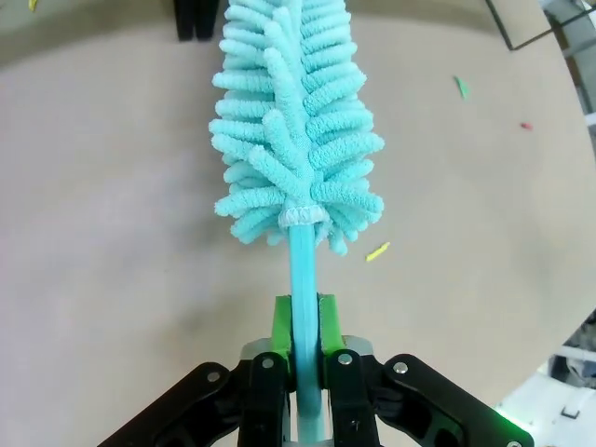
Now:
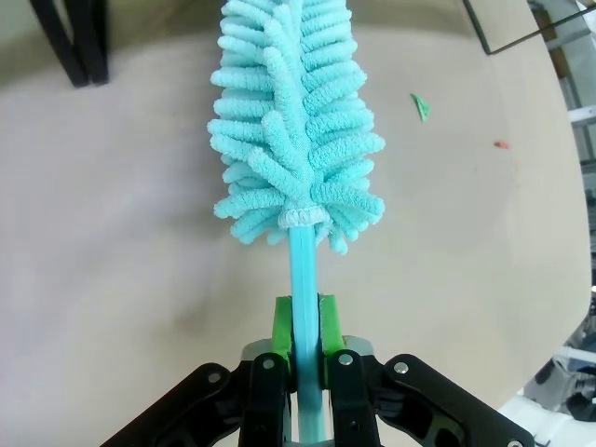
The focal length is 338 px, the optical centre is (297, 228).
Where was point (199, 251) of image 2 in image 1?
hidden
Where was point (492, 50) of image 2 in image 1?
[514, 46]
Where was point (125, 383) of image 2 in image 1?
[207, 314]
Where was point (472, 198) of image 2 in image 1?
[505, 168]
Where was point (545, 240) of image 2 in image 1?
[566, 215]
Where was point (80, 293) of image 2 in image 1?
[173, 223]
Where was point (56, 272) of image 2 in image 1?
[149, 202]
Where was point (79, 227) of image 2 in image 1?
[177, 161]
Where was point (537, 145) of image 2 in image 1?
[556, 130]
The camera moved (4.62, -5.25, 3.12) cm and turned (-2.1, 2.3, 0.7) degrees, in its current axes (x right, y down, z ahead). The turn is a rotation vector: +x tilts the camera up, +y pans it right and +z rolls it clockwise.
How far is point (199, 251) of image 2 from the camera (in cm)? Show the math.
In image 1: hidden, so can't triangulate
Estimated depth ≈ 21.1 cm
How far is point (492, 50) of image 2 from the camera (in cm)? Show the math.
In image 1: (514, 46)
Lens distortion: too large to triangulate
Estimated depth ≈ 32.3 cm
